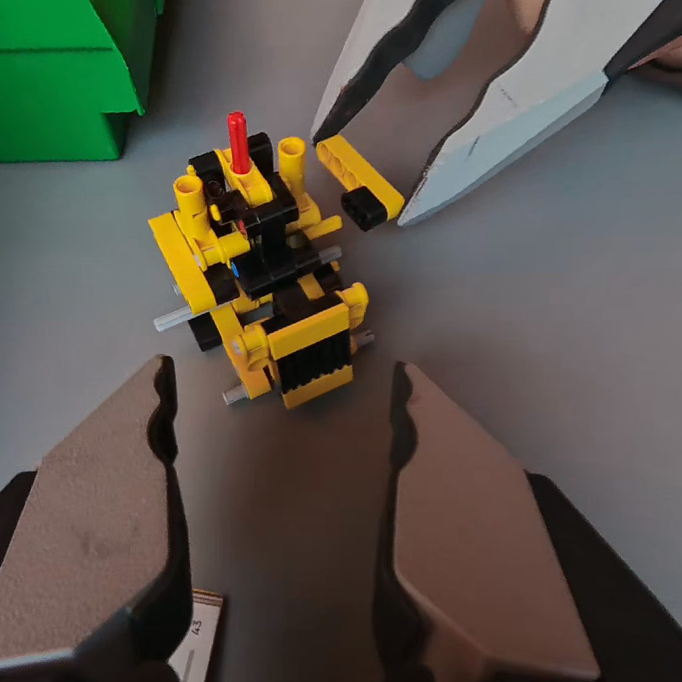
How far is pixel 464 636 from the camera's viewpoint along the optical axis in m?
0.06

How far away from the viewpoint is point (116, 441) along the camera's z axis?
9.2 cm

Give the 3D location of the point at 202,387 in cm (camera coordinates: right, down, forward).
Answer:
(-5.0, 1.8, 17.0)

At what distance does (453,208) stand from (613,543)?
0.14 metres

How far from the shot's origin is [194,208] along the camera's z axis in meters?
0.14

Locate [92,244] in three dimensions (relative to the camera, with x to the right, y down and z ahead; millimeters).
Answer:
(-101, -37, 196)

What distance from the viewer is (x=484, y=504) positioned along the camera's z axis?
8.5cm

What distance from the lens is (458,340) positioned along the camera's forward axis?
18.9cm

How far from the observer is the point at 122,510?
0.249 ft

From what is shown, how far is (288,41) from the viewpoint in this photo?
0.26 meters

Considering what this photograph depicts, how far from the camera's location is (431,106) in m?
0.25

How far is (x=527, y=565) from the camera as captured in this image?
0.07 m

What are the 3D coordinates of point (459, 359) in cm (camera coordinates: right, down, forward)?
(4.1, 0.8, 18.5)
